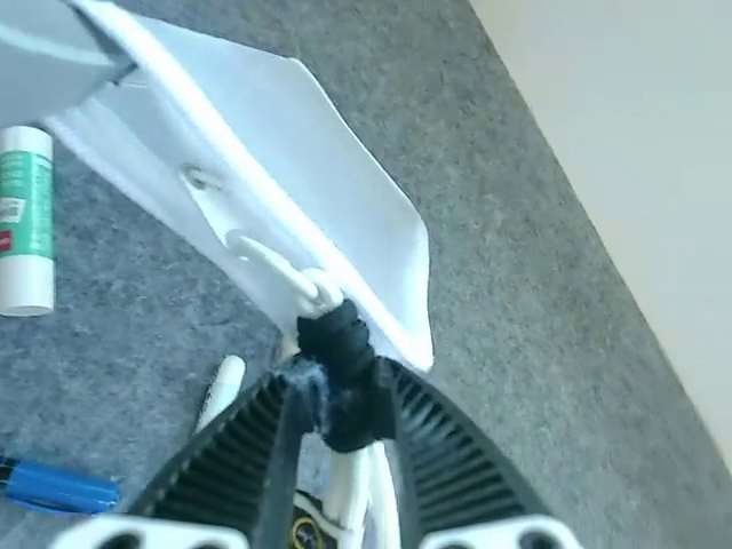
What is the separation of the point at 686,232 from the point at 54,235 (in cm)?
42.3

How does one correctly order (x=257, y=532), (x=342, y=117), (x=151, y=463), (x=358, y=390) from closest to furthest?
(x=257, y=532) → (x=358, y=390) → (x=151, y=463) → (x=342, y=117)

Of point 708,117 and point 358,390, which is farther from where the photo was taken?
point 708,117

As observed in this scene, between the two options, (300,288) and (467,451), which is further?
(300,288)

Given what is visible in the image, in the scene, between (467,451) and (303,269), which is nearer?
(467,451)

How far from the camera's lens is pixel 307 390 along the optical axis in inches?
4.68

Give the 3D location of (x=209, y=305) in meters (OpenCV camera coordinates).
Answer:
(-0.084, 0.015, 0.253)

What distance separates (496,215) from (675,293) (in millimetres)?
183

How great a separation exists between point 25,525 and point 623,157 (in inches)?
17.22

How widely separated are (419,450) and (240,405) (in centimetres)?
3.9

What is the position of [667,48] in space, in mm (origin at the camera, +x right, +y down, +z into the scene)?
(200, -158, 359)

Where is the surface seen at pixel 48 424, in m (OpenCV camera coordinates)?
(-0.134, 0.061, 0.209)

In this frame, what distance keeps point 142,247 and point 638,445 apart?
1.204 ft

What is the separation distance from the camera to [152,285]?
0.243 meters

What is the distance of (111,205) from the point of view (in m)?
0.243

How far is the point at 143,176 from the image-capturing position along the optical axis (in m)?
0.137

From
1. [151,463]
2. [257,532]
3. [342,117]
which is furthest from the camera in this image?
[342,117]

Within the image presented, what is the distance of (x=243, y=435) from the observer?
0.100 meters

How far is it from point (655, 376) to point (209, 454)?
41.5 cm

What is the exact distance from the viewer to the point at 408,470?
0.092 m

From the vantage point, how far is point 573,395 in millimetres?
362

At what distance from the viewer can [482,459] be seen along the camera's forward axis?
9.4cm

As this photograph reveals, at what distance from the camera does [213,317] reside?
0.828ft
